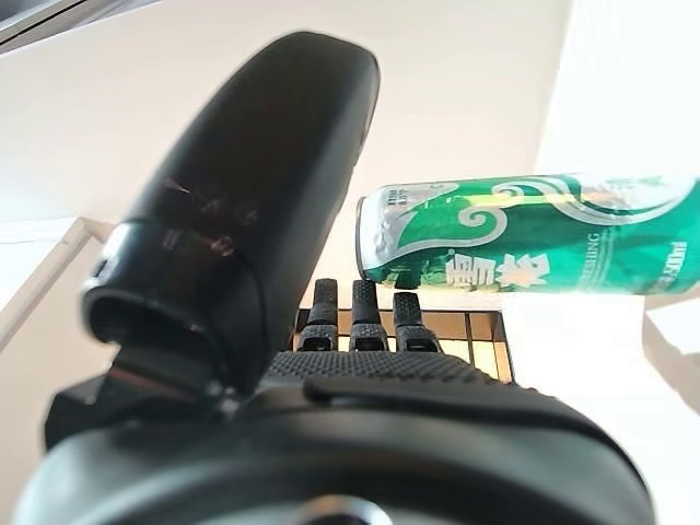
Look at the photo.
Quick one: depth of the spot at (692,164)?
Around 147 millimeters
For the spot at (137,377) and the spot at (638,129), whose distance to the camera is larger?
The spot at (638,129)
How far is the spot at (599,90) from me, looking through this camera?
Around 230 millimeters
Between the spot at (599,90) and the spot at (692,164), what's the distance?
Around 115 millimeters
